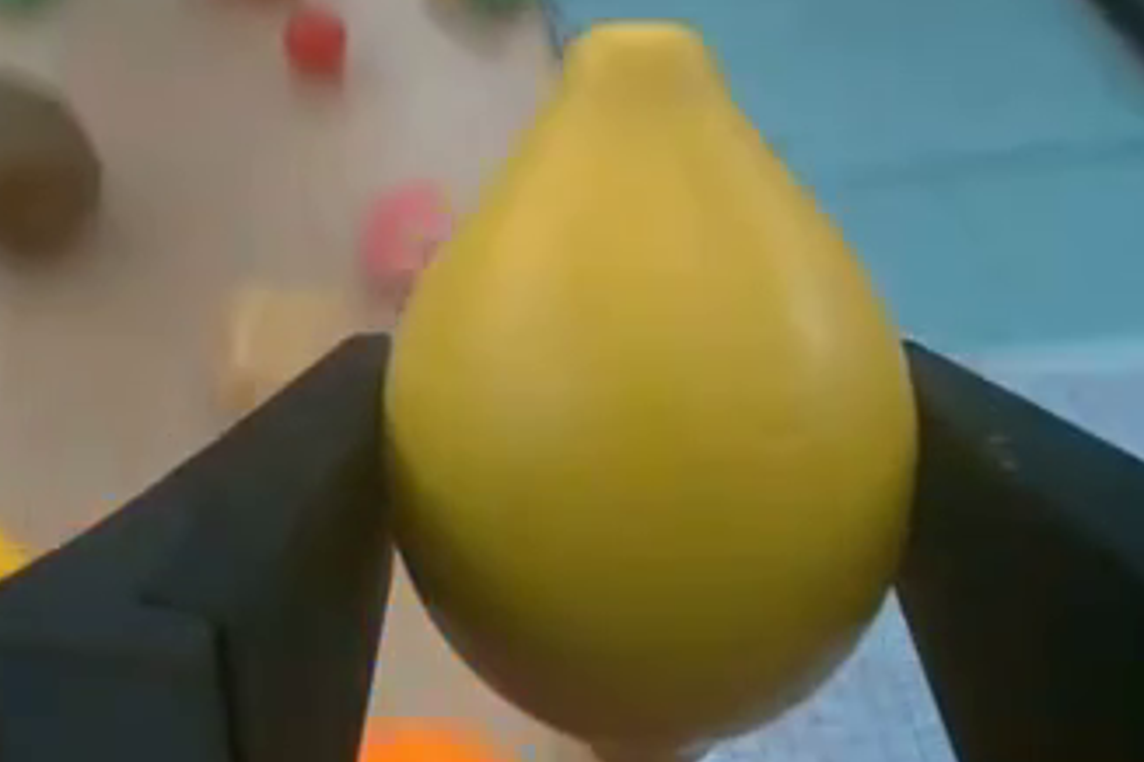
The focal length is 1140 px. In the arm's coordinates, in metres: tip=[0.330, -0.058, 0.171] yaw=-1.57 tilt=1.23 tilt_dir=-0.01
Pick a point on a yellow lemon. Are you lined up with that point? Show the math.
Yellow lemon: pixel (652, 438)
Spot straight below the gripper: (612, 411)
Offset right in the image ≈ -0.001 m
Offset up in the image ≈ -0.019 m
Image right, in the arm's axes = (cos(yaw), sin(yaw)) = (cos(-1.57), sin(-1.57)) = (0.001, -1.000)
Image up, in the arm's axes = (-sin(yaw), cos(yaw)) = (1.000, 0.001)
Move = offset right × image right + offset up × image up = -0.001 × (0.001, -1.000) + (-0.019) × (1.000, 0.001) = (-0.019, 0.001) m
New position = tip + move = (0.330, -0.058) + (-0.019, 0.001) = (0.311, -0.057) m
Length of the move = √((-0.019)² + 0.001²) = 0.019 m
Lined up (within 0.02 m)? 0.019 < 0.02, so yes
